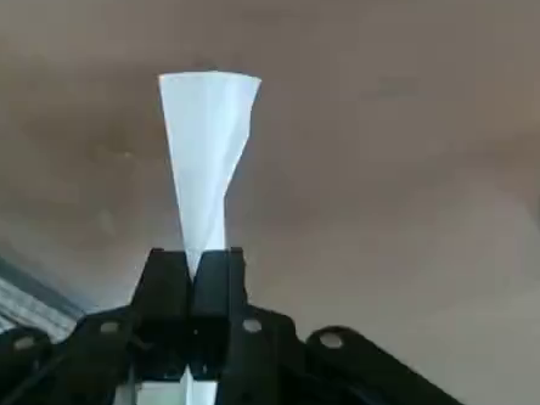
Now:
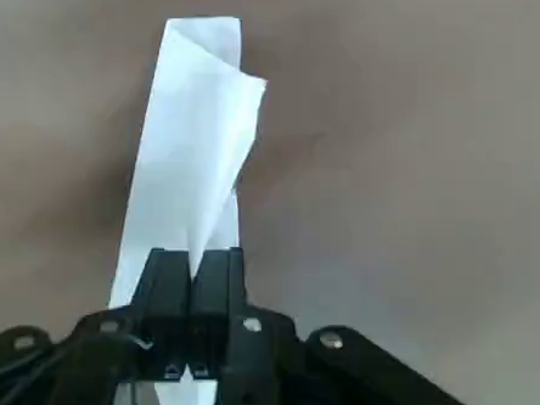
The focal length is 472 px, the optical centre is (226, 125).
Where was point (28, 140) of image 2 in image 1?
[42, 71]
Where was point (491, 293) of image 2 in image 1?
[286, 259]
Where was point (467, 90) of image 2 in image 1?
[307, 138]
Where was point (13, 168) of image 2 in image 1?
[28, 83]
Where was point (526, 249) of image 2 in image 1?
[314, 240]
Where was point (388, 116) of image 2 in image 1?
[256, 135]
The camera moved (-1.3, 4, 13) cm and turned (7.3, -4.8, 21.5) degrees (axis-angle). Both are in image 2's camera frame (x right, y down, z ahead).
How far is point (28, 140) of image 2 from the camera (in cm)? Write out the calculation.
In image 1: (42, 71)
Lens distortion: small
Corrected for the turn = (42, 71) rotated by (-7.3, 4.8, -21.5) degrees = (89, 193)
Disparity in x = 89 - 28 = 61 px
Pixels from centre = 89 - 226 = -137 px
Depth = (focal length * move right - pixels from centre * move ahead) / disparity = (472 * (-1.3) - (-137) * 13) / 61 = (-613.6 - (-1781)) / 61 = 1167.4 / 61 = 19.1 cm
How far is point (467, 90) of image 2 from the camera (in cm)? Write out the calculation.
In image 1: (307, 138)
Lens distortion: small
Corrected for the turn = (307, 138) rotated by (-7.3, 4.8, -21.5) degrees = (359, 159)
Disparity in x = 359 - 467 = -108 px
Pixels from centre = 359 - 226 = 133 px
Depth = (focal length * move right - pixels from centre * move ahead) / disparity = (472 * (-1.3) - 133 * 13) / (-108) = (-613.6 - 1729) / (-108) = -2342.6 / (-108) = 21.7 cm
